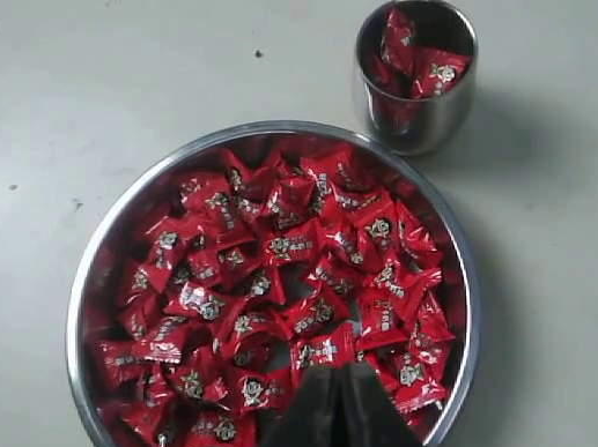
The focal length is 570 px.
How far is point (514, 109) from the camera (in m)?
0.38
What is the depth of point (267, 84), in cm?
40.4
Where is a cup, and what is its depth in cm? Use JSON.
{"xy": [412, 126], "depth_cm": 32.6}
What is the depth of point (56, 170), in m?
0.40
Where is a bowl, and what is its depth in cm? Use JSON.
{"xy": [250, 139], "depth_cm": 35.6}
